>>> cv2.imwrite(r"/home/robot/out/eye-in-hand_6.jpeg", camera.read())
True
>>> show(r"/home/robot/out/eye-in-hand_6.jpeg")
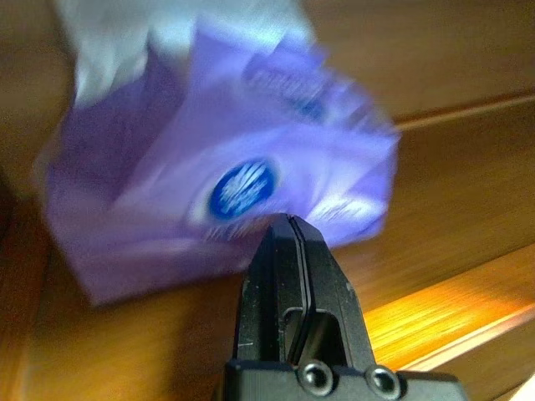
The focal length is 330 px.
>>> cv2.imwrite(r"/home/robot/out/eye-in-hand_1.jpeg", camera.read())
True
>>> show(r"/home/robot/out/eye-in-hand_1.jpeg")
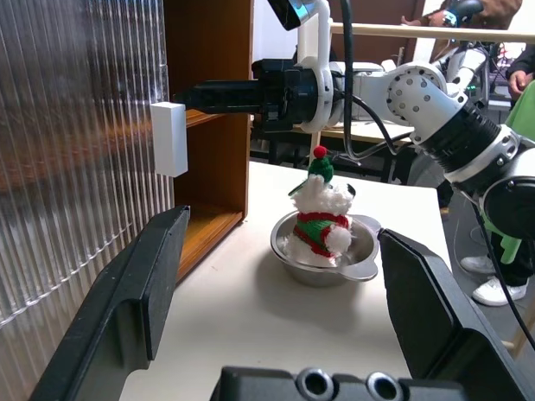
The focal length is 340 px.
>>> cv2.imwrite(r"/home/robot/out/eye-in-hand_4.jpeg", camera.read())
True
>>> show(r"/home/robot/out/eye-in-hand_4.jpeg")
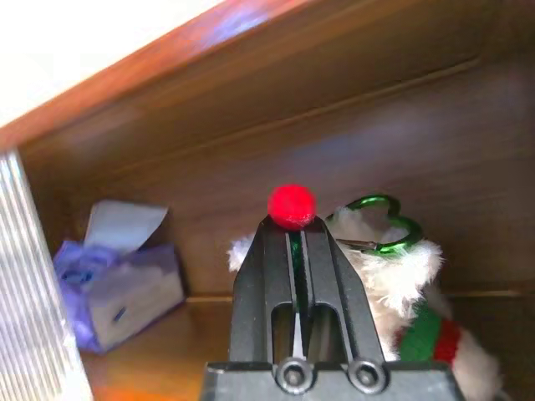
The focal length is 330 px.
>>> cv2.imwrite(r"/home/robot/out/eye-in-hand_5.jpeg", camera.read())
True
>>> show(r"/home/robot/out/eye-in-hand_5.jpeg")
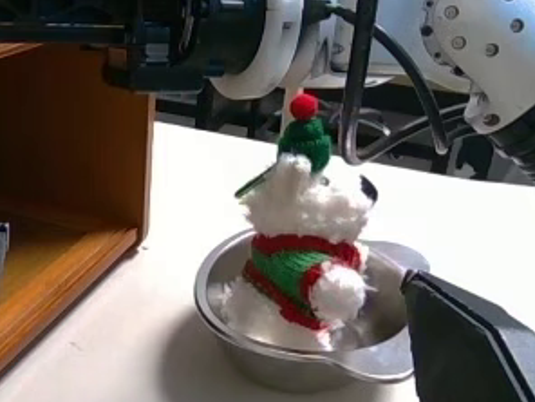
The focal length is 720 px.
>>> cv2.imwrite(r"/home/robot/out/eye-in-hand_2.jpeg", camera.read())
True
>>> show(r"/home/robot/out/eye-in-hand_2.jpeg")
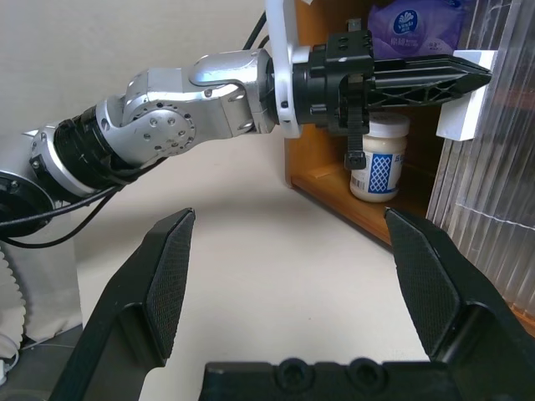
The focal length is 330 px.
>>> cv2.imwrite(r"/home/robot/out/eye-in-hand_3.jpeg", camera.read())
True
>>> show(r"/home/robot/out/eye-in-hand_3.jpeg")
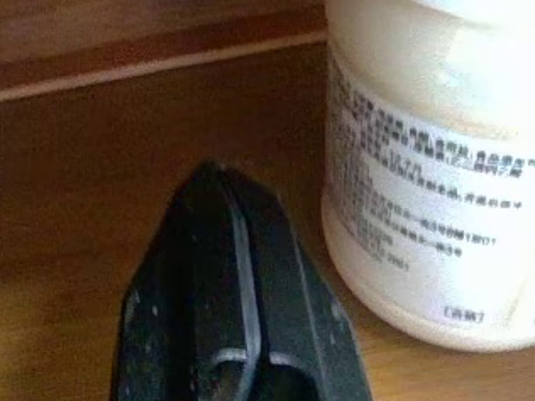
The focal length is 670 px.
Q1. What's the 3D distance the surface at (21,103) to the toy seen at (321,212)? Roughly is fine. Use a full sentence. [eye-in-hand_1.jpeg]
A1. A straight line from the surface at (21,103) to the toy seen at (321,212) would be 271 mm long.

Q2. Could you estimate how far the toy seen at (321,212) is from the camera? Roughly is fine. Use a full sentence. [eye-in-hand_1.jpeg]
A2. The toy seen at (321,212) lies at roughly 359 mm from the camera.

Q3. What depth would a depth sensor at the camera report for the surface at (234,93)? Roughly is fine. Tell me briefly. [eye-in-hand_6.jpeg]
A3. The surface at (234,93) sits 97 mm from the camera.

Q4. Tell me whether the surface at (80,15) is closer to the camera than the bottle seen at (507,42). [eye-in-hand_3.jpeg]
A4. no

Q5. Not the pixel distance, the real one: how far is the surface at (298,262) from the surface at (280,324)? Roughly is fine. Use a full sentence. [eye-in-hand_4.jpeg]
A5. The 3D distance between the surface at (298,262) and the surface at (280,324) comes to 17 mm.

